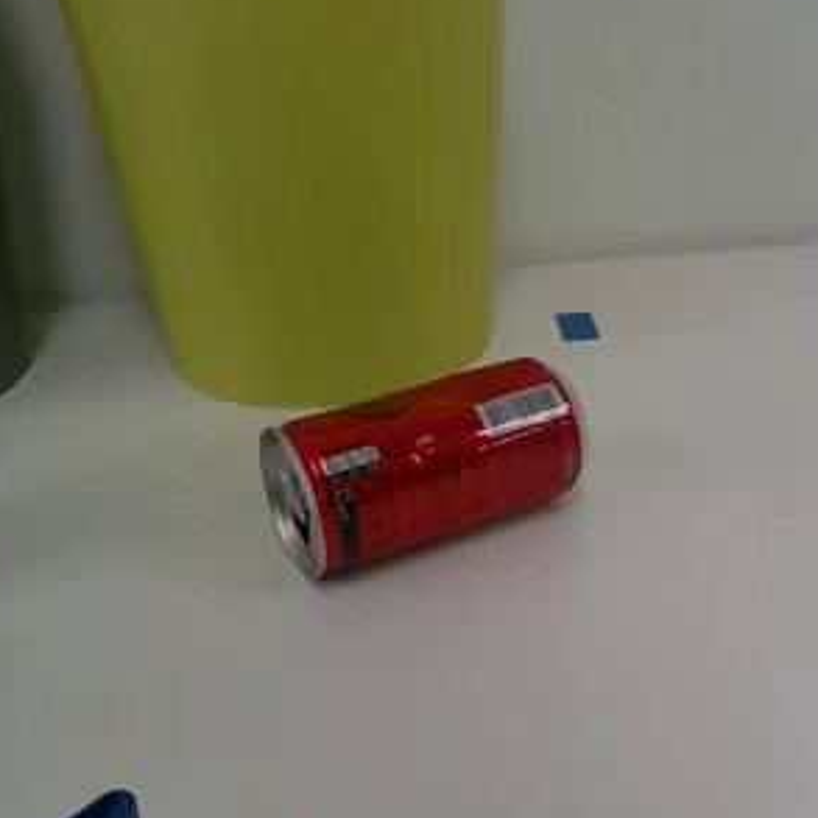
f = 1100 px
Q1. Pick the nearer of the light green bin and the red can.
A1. the red can

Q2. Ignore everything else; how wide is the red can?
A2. 54 millimetres

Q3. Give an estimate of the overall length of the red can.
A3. 113 millimetres

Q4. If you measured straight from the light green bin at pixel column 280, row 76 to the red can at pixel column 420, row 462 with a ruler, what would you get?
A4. 169 millimetres

